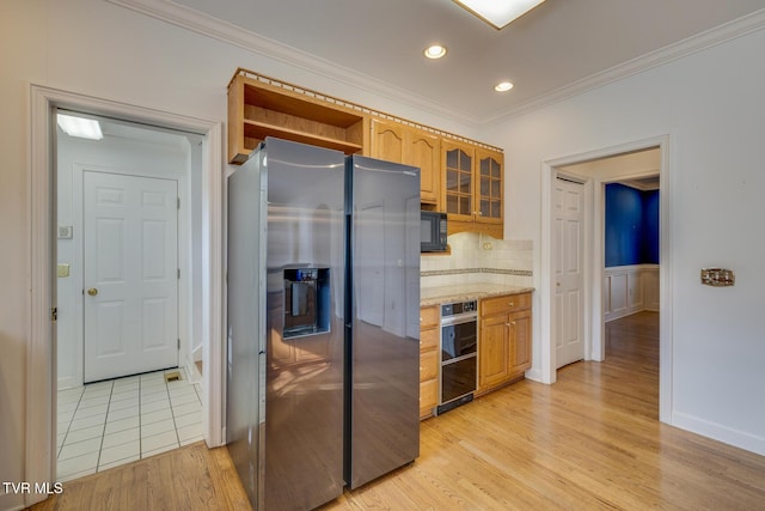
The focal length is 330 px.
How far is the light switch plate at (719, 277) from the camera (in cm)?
235.4
